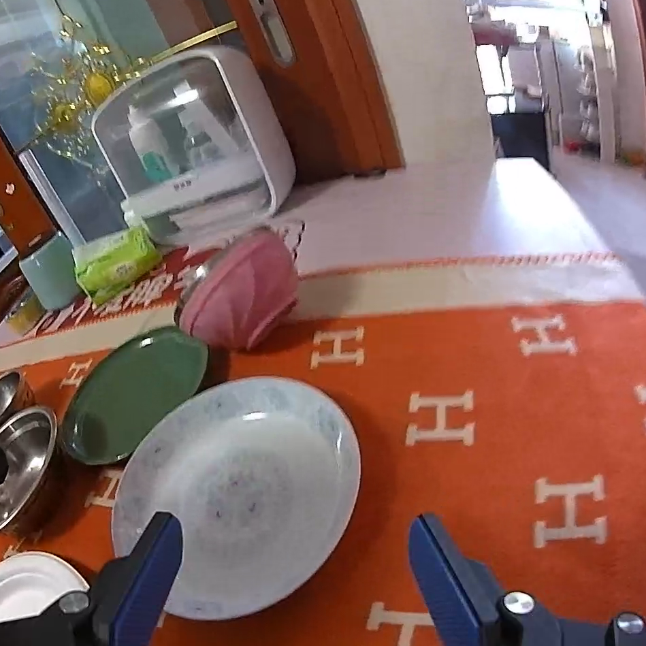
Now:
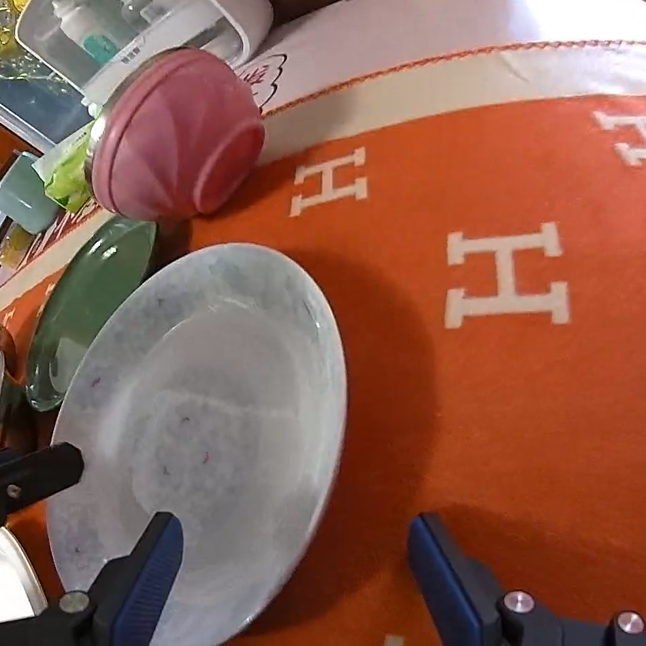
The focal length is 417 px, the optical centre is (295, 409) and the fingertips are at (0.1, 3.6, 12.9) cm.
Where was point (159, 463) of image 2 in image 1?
[212, 509]
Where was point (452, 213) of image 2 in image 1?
[414, 380]
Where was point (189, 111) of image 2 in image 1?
[265, 281]
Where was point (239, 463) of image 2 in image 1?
[277, 513]
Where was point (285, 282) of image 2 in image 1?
[318, 408]
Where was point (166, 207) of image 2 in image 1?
[229, 341]
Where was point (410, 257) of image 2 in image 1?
[387, 404]
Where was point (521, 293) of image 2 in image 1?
[448, 429]
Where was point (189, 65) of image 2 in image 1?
[271, 247]
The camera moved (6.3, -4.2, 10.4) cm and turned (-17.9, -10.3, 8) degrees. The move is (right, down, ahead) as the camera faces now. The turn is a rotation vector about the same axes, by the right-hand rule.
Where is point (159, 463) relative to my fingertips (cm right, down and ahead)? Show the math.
Match in image 1: (212, 509)
Lens distortion: small
Without the rotation = (212, 509) rotated by (17.9, 10.3, -8) degrees = (295, 381)
Shift in x = 295 - 159 = 136 px
Pixels from centre = 295 - 295 = 0 px
Depth = (focal length * move right - pixels from centre * move ahead) / shift = (417 * 6.3 - 0 * 10.4) / 136 = (2627.1 - 0) / 136 = 2627.1 / 136 = 19.3 cm
Right of the camera ≈ -6.6 cm
Down from the camera ≈ 2.6 cm
From the fingertips = (right, down, depth) - fingertips = (-6.6, 2.6, 19.3) - (0.1, 3.6, 12.9) = (-6.7, -1.0, 6.4) cm
Between the fingers? no
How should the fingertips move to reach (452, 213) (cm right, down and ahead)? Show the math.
Match in image 1: (414, 380)
Lens distortion: too large to triangulate
Depth ≈ 15.4 cm
Right of the camera ≈ 6.7 cm
Down from the camera ≈ -8.3 cm
From the fingertips = (right, down, depth) - fingertips = (6.7, -8.3, 15.4) - (0.1, 3.6, 12.9) = (6.6, -11.9, 2.5) cm
Between the fingers? no
